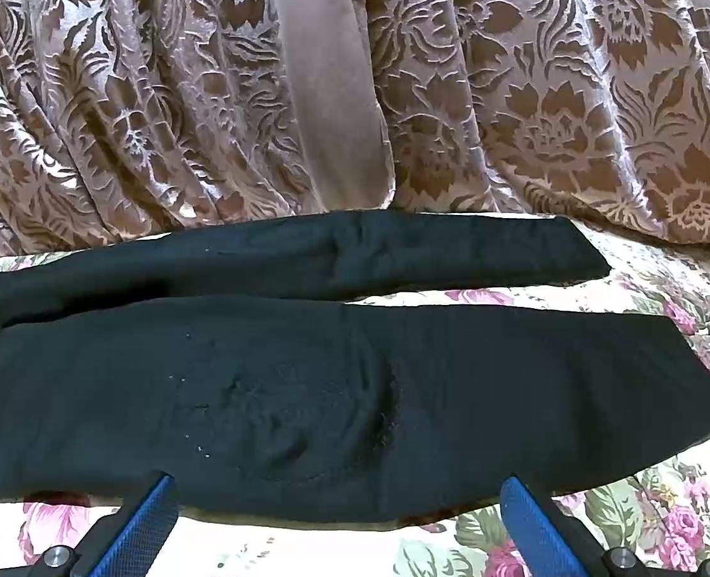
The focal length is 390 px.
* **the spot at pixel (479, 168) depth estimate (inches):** 20.4
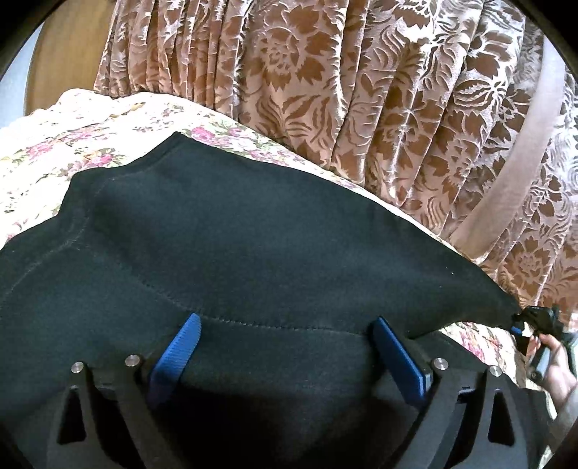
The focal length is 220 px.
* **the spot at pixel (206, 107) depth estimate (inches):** 14.6
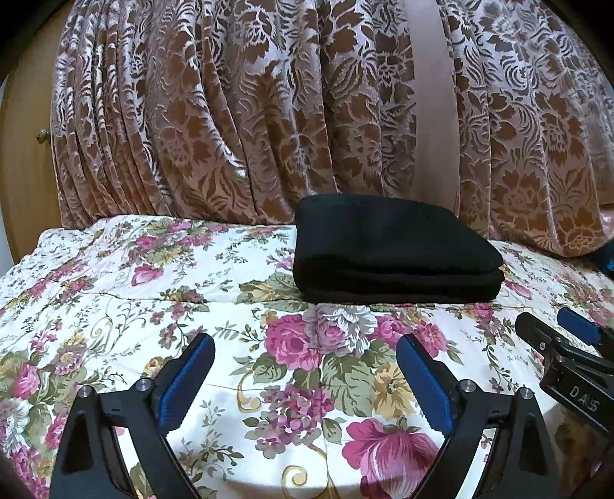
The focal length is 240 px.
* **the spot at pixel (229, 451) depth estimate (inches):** 4.0
